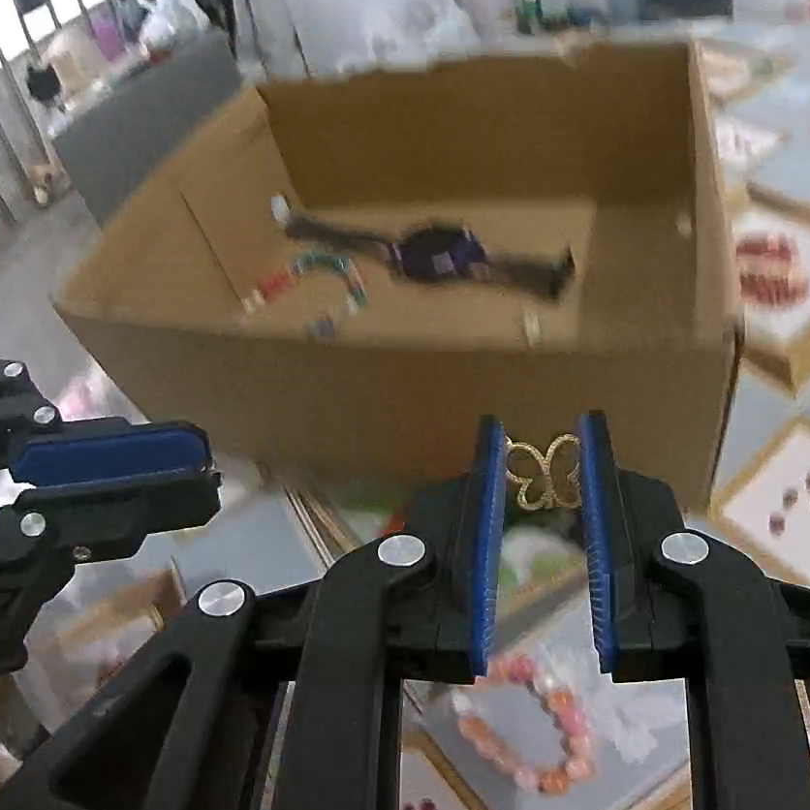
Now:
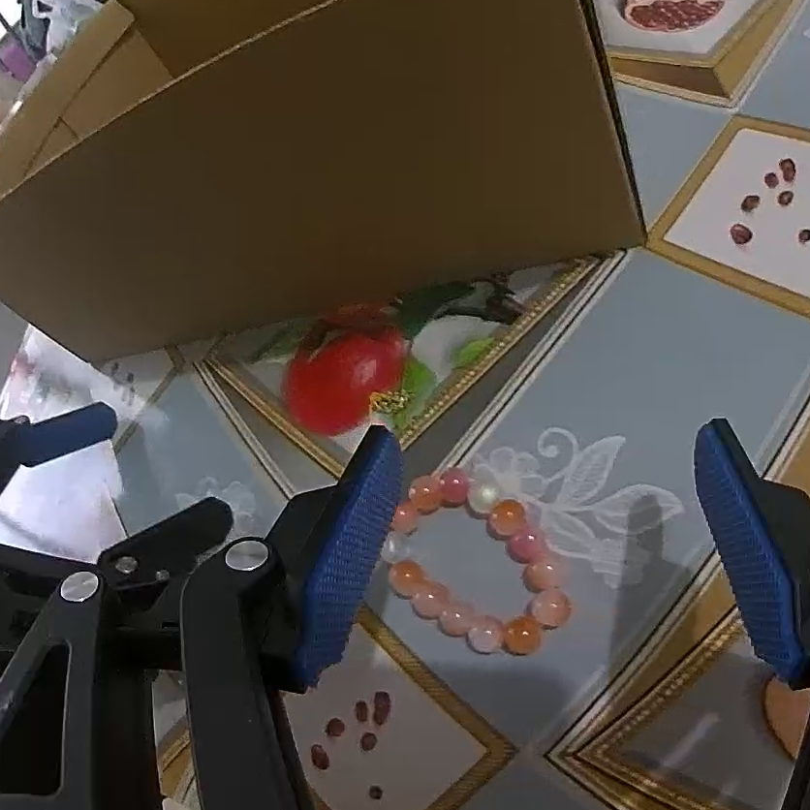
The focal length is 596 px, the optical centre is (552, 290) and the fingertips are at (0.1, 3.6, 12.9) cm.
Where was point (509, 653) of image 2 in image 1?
[541, 792]
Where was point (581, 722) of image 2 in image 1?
out of view
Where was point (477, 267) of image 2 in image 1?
[565, 495]
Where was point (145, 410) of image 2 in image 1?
[226, 516]
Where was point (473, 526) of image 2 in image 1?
[531, 700]
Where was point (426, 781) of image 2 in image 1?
out of view
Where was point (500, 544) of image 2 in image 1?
[550, 716]
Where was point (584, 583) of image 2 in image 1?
[607, 755]
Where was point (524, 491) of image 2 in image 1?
[575, 684]
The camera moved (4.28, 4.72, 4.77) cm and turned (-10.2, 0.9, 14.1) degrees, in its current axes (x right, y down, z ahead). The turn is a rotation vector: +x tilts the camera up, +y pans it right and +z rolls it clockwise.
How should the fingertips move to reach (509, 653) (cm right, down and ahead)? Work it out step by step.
In image 1: (541, 792)
Lens distortion: too large to triangulate
Estimated depth ~ 13.2 cm
Right of the camera ~ -1.1 cm
Down from the camera ~ 9.3 cm
From the fingertips = (right, down, depth) - fingertips = (-1.1, 9.3, 13.2) - (0.1, 3.6, 12.9) = (-1.2, 5.7, 0.3) cm
Would closing now pinch that exact spot? no
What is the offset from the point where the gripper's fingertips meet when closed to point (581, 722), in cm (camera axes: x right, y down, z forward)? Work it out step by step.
In image 1: out of view, so can't triangulate
Estimated depth ~ 11.7 cm
Right of the camera ~ 0.7 cm
Down from the camera ~ 10.5 cm
From the fingertips = (right, down, depth) - fingertips = (0.7, 10.5, 11.7) - (0.1, 3.6, 12.9) = (0.6, 6.9, -1.2) cm
Would closing now pinch that exact spot? no
